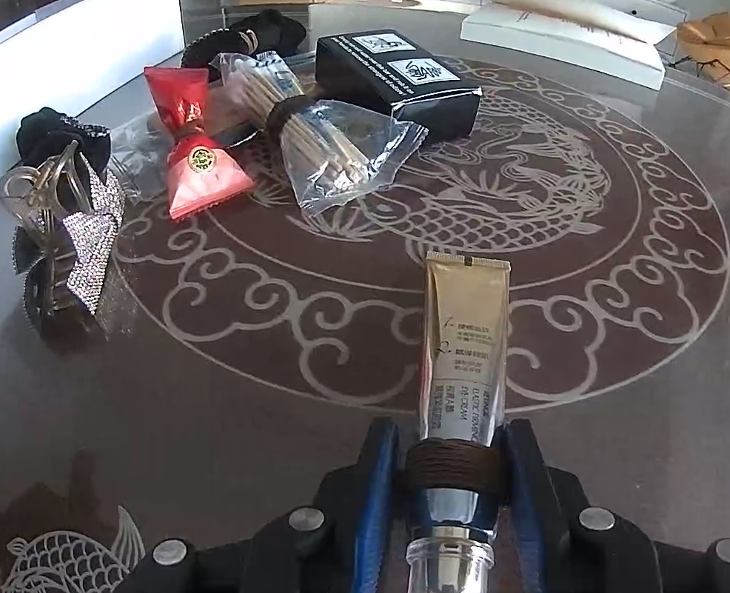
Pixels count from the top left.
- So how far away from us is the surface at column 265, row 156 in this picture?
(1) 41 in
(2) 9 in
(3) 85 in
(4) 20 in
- 2
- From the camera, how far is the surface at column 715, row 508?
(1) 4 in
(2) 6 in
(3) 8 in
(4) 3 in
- 1
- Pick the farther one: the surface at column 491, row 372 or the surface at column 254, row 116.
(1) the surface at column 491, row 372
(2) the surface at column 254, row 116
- 2
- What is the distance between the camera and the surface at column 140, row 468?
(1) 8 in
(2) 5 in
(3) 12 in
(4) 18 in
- 2
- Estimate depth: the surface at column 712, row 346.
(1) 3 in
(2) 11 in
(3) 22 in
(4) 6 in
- 4
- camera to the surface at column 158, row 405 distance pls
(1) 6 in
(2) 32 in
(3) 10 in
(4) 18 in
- 1
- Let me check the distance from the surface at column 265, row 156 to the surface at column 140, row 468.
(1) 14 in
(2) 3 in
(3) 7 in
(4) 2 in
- 3
